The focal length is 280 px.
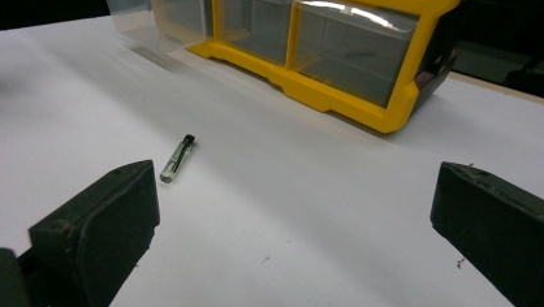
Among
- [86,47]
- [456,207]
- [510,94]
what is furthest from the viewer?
[86,47]

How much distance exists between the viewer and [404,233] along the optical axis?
0.19 metres

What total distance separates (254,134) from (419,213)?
0.15 m

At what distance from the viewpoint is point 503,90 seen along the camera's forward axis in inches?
14.66

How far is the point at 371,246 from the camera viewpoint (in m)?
0.18

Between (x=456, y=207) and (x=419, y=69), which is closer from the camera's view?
(x=456, y=207)

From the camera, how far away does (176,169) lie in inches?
8.49

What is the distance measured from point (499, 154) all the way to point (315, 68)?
0.628 ft

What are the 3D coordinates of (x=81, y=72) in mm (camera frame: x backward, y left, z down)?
(-337, 230, -98)

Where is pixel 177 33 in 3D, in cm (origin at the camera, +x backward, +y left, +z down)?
(-33.3, 11.2, -14.3)

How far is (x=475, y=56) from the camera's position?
126.4cm

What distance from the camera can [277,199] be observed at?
0.20 m

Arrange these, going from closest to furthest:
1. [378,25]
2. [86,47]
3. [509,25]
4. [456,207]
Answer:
[456,207]
[378,25]
[86,47]
[509,25]

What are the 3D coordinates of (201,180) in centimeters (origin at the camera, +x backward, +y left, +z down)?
(-21.4, 5.4, 2.0)

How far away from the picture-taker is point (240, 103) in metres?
0.30

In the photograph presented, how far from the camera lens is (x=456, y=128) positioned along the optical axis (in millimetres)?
293

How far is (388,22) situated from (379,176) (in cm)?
12.1

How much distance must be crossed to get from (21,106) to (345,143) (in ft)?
1.03

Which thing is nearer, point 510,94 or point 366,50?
point 366,50

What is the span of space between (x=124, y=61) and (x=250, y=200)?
28.7 centimetres

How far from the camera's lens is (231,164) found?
230 mm

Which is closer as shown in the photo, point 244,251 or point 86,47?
point 244,251

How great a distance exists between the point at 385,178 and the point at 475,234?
155mm
